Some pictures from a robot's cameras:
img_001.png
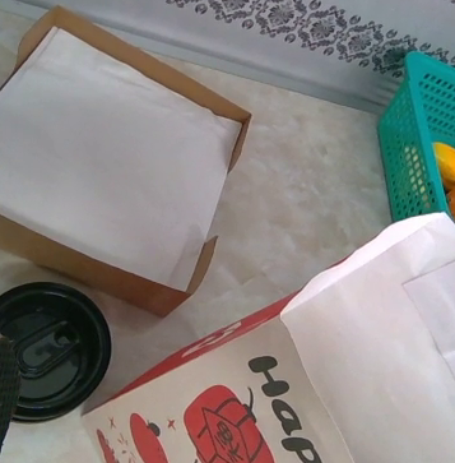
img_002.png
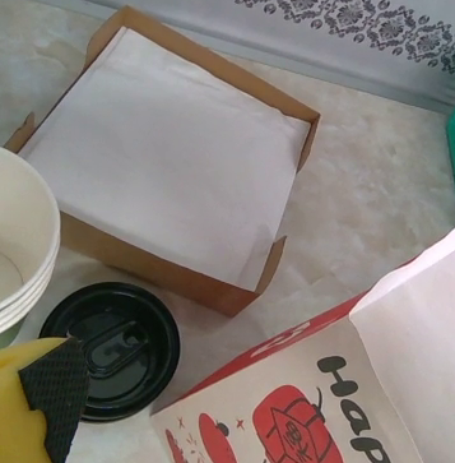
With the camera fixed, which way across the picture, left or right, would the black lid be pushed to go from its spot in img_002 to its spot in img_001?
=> left
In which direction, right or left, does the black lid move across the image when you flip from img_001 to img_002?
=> right
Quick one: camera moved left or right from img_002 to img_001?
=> right
